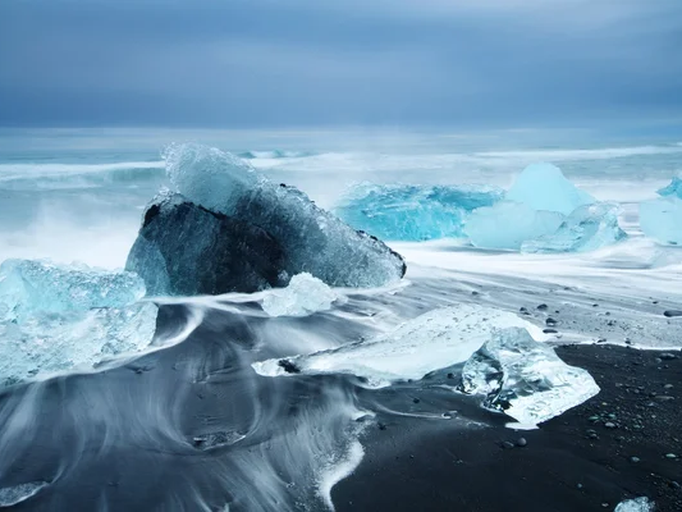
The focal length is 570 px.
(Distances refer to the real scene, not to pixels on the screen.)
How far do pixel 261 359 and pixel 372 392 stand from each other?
0.77m

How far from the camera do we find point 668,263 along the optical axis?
567 centimetres

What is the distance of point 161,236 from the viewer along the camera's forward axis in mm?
4649

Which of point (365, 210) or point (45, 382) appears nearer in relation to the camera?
point (45, 382)

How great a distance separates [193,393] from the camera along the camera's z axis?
8.62 ft

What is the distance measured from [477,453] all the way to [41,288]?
3.19 metres

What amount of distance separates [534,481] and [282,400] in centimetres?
114

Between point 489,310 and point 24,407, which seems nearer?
point 24,407

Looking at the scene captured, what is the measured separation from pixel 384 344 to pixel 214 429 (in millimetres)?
1203

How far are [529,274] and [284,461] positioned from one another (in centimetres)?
387

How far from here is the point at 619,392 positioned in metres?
2.43

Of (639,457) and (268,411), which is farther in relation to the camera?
(268,411)

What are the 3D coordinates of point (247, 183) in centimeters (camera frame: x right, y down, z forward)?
(-80, -62, 486)

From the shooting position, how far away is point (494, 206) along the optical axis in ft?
23.5

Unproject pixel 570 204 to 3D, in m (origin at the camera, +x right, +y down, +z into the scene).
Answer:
(3.40, -0.77, 8.38)

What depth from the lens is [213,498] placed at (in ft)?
5.92

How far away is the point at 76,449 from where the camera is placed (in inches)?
84.3

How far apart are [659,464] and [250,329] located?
2.39 m

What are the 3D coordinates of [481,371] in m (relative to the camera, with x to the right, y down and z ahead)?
(0.63, 0.52, 2.55)

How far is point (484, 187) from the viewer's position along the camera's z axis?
8964 mm

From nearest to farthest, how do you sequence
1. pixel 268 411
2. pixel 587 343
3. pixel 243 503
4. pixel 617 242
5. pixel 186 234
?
1. pixel 243 503
2. pixel 268 411
3. pixel 587 343
4. pixel 186 234
5. pixel 617 242

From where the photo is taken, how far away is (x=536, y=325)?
11.5ft

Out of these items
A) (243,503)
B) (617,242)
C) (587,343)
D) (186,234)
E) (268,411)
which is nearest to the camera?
(243,503)
